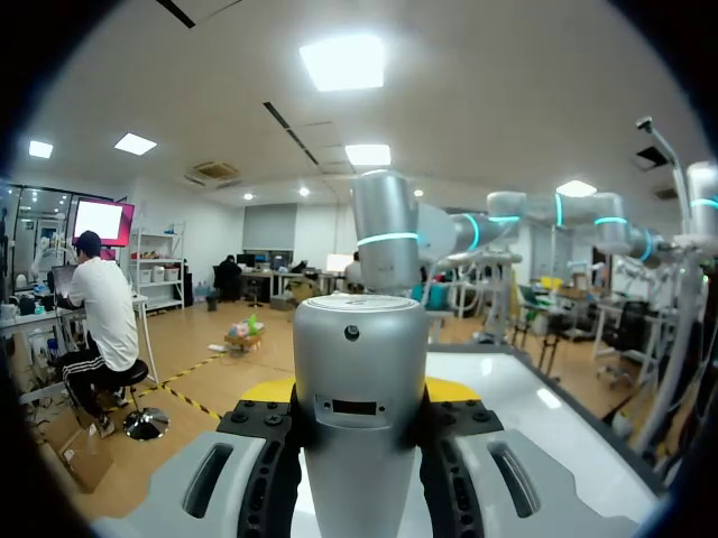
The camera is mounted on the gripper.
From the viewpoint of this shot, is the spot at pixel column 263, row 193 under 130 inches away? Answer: nope
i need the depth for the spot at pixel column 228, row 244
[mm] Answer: 5188 millimetres
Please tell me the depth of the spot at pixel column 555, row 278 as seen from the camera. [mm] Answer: 3650 millimetres
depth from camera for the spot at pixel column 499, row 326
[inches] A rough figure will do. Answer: 82 inches
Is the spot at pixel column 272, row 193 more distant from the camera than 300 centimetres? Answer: yep
